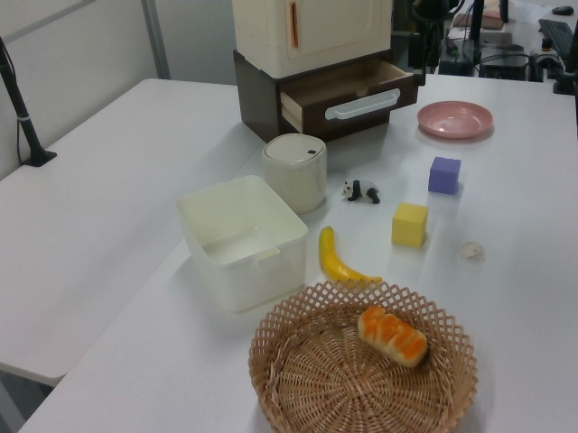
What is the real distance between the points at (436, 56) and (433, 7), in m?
0.141
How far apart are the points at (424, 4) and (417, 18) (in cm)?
2.7
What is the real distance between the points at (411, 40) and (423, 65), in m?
0.049
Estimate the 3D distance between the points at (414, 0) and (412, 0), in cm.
0.7
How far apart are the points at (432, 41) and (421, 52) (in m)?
0.044
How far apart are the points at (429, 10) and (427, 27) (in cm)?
3.1
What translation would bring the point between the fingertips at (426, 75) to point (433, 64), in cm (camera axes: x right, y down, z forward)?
2.1, -2.8, 2.6
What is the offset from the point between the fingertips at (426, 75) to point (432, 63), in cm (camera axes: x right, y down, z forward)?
1.7, -3.0, 2.7
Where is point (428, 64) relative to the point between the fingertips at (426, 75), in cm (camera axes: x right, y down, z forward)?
1.1, -3.0, 3.1
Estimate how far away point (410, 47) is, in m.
0.974
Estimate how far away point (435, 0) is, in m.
0.946
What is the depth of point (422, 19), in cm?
96.8
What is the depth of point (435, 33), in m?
0.995
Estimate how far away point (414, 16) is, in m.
0.976
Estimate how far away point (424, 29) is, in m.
0.977
